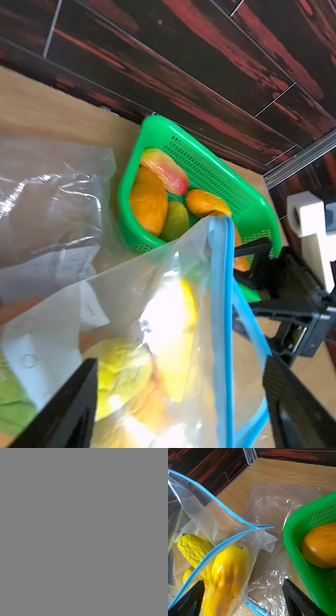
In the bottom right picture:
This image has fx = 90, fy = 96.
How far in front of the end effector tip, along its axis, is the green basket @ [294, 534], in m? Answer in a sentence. Depth-wise, along the approach, the green basket @ [294, 534] lies in front of the fingers by 0.096 meters.
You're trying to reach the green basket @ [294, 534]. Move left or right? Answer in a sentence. In the photo, the green basket @ [294, 534] is found to the right of the gripper.
